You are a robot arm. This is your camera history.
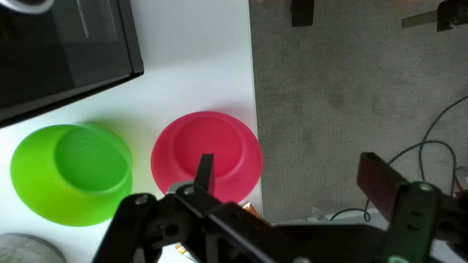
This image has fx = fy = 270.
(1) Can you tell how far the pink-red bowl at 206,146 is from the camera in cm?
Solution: 32.9 cm
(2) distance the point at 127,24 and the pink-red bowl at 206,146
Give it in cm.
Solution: 15.6 cm
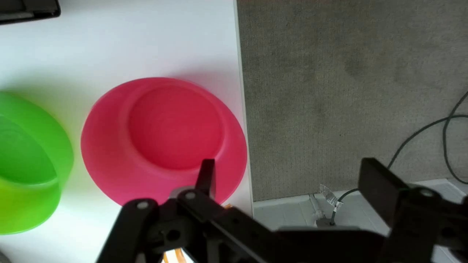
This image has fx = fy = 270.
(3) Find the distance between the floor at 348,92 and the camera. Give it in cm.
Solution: 100.3 cm
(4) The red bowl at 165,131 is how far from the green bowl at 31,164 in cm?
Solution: 12.9 cm
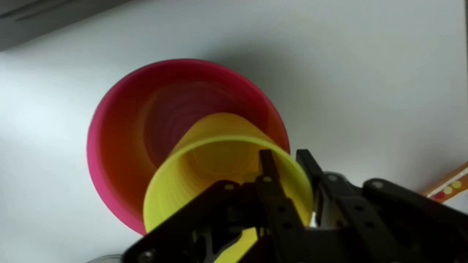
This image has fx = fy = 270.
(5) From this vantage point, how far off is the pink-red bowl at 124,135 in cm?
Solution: 18.8 cm
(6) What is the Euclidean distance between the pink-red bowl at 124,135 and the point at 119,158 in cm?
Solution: 1.6 cm
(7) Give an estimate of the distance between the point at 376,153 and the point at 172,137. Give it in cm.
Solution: 15.9 cm
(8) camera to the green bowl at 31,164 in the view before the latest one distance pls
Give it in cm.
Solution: 24.7 cm
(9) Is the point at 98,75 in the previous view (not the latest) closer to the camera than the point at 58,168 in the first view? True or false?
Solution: true
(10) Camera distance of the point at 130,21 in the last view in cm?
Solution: 18.3 cm
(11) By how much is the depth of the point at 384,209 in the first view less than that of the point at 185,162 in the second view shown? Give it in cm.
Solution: 11.7 cm
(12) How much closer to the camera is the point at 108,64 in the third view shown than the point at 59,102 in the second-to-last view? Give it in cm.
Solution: 2.9 cm
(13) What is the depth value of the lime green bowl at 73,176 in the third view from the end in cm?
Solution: 33.4 cm
